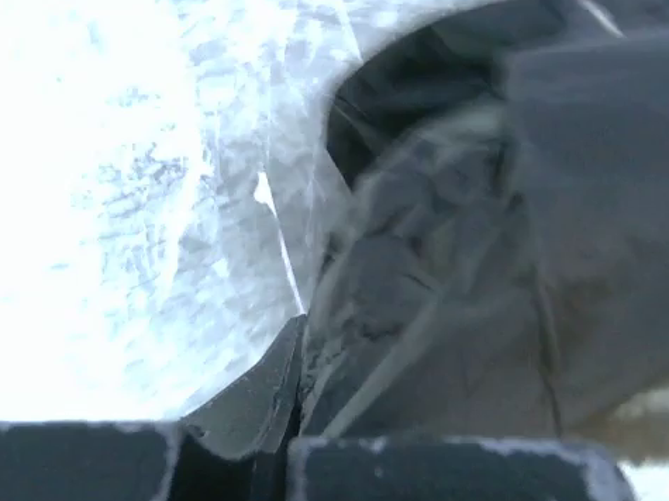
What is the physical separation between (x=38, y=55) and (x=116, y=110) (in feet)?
0.133

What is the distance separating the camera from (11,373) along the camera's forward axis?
265 millimetres

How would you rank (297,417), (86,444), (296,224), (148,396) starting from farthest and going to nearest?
1. (296,224)
2. (148,396)
3. (297,417)
4. (86,444)

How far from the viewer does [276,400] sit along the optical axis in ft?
0.293

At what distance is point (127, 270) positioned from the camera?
284 mm

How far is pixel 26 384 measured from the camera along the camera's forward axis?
268 millimetres

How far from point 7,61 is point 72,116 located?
1.38 inches

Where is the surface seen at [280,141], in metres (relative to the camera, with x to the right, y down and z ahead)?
(-0.030, -0.061, 0.313)

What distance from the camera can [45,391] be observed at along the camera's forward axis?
0.272m

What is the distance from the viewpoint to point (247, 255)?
31.0 cm

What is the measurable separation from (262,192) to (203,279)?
0.058 meters

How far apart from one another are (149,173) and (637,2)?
14.27 inches

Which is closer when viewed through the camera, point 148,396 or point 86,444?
point 86,444

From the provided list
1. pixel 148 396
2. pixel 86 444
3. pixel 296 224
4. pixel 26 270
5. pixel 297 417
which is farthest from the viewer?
pixel 296 224

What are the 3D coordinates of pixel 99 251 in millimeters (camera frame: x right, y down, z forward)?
(-119, 0, 277)

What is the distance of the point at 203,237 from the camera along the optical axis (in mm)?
299

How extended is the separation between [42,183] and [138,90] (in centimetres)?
6.5

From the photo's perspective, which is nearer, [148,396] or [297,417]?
[297,417]

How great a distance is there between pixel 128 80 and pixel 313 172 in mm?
109

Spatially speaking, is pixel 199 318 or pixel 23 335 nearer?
pixel 23 335

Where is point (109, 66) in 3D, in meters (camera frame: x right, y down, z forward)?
(-0.111, -0.090, 0.272)

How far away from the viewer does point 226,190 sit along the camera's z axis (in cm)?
30.2

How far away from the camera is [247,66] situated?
301mm
